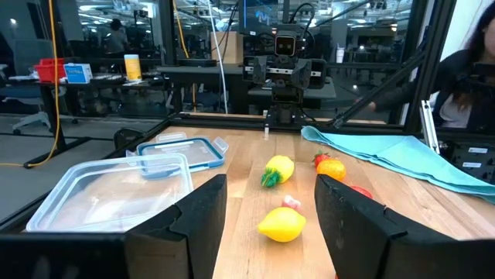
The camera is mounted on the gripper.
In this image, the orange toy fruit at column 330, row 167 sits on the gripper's right.
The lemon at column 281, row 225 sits 22.4 centimeters from the gripper's fingertips.
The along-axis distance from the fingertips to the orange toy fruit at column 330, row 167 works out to 32.7 centimeters.
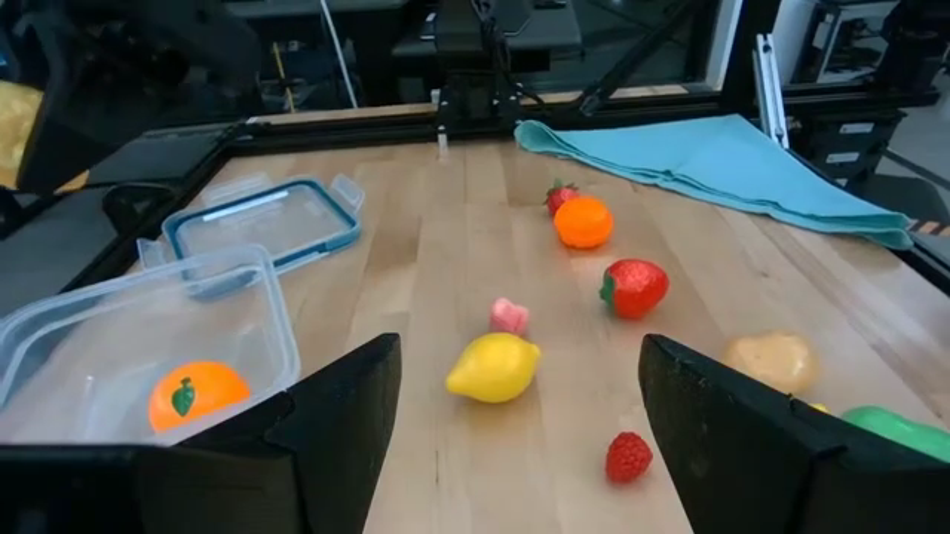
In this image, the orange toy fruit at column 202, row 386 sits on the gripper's left.
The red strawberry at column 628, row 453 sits 18.7 centimeters from the gripper's fingertips.
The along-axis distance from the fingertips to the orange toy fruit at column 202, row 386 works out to 14.0 centimeters.
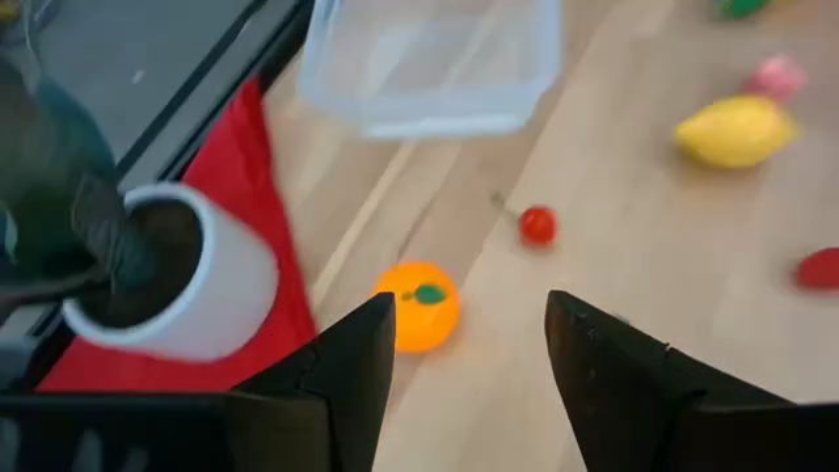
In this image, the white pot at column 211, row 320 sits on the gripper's left.
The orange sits 12.3 centimeters from the gripper's fingertips.
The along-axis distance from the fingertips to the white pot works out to 11.6 centimeters.
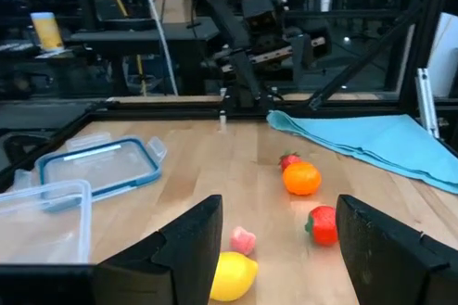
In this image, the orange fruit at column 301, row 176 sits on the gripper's right.
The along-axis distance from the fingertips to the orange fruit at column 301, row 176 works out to 28.9 centimeters.
